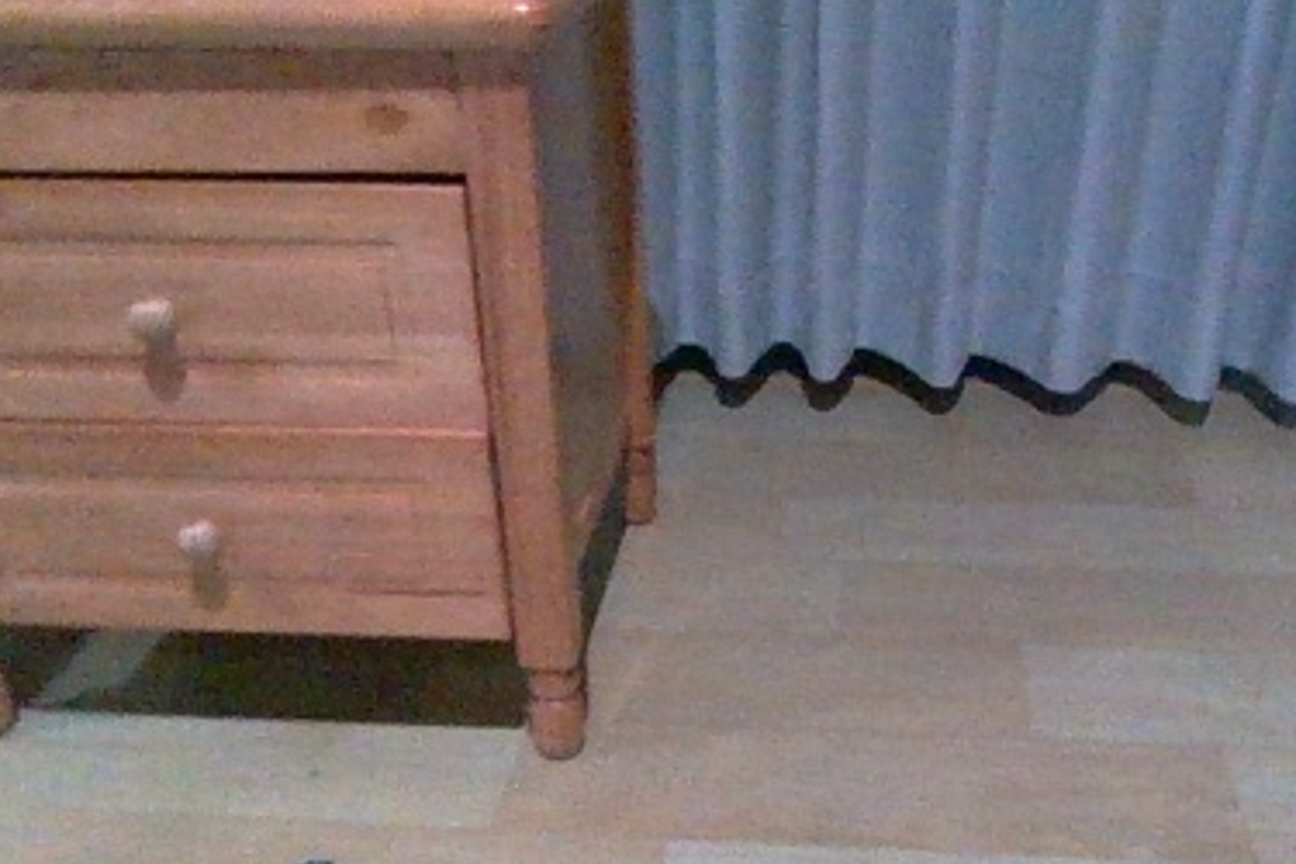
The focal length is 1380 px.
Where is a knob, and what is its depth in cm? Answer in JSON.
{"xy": [153, 323], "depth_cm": 78.1}
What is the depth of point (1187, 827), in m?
0.926
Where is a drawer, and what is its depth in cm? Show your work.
Pixel: (8, 295)
Edge pixels: (144, 421), (149, 182)
Apparent size = √((149 − 144)² + (421 − 182)²) = 239 px
Real size ≈ 13.7 cm
Distance = focal length × real size / apparent size = 1380 × 13.7 / 239 = 79.1 cm
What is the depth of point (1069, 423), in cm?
148.6
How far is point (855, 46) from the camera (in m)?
1.167
